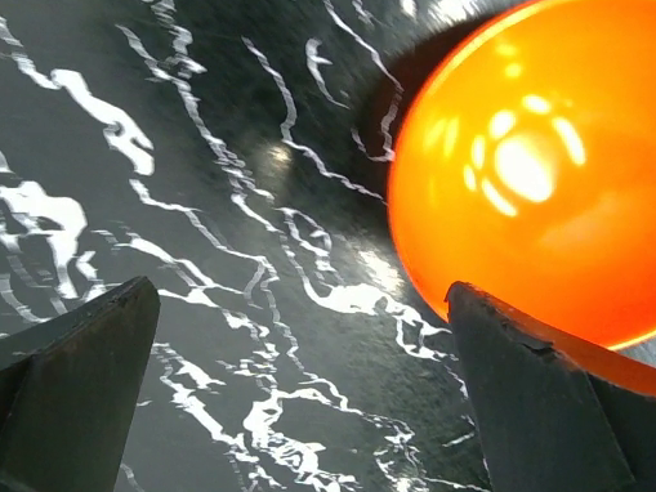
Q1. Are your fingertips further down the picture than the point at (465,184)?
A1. Yes.

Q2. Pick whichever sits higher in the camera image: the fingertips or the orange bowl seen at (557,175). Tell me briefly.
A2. In the camera image, the orange bowl seen at (557,175) appears higher than the fingertips.

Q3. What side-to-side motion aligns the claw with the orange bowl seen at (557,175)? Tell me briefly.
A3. Around 0.093 metres right.

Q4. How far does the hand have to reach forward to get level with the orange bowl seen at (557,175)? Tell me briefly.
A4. Looks like 0.052 metres.

